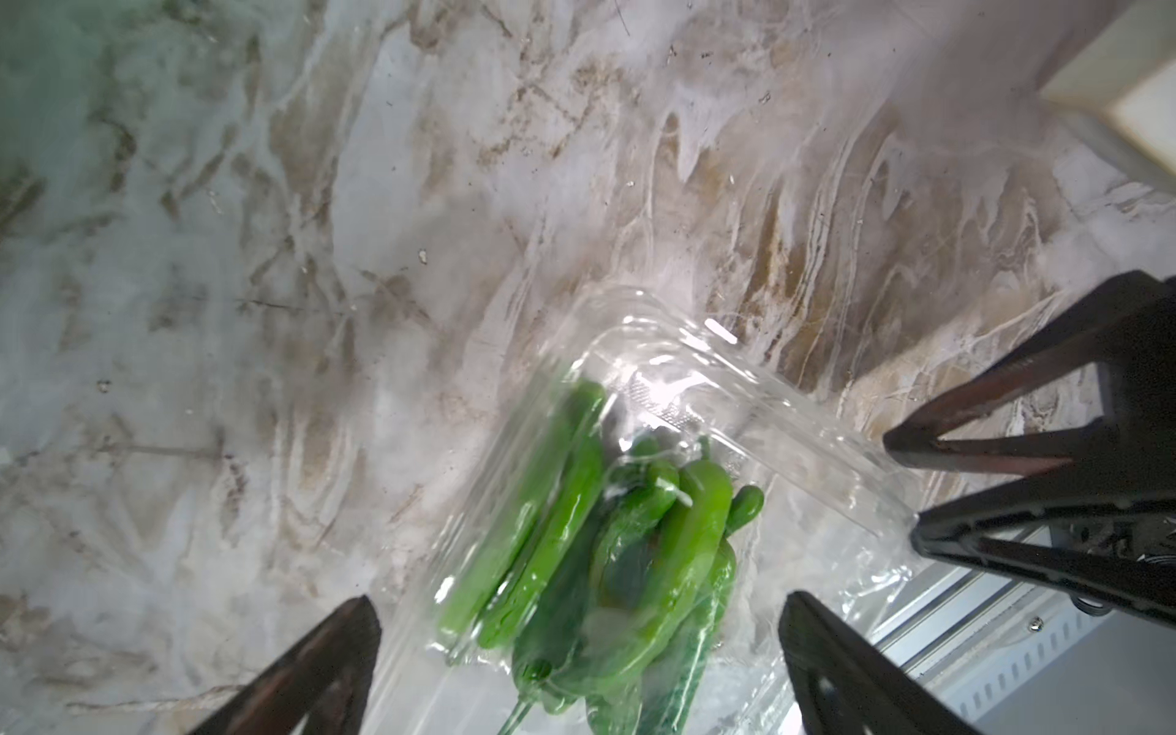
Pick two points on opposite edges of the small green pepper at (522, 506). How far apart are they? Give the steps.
Real size ≈ 12.1 cm
Edge pixels: (442, 643), (596, 383)
Size in pixels = sqrt((596 - 442)^2 + (643 - 383)^2) = 302 px
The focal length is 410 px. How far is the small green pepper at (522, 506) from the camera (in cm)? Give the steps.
Distance = focal length * real size / size in pixels = 410 * 12.1 / 302 = 16.4 cm
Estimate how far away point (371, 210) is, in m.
0.13
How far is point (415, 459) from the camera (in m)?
0.15
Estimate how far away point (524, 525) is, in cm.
16.0
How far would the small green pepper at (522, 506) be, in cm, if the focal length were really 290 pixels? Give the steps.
Distance = focal length * real size / size in pixels = 290 * 12.1 / 302 = 11.6 cm
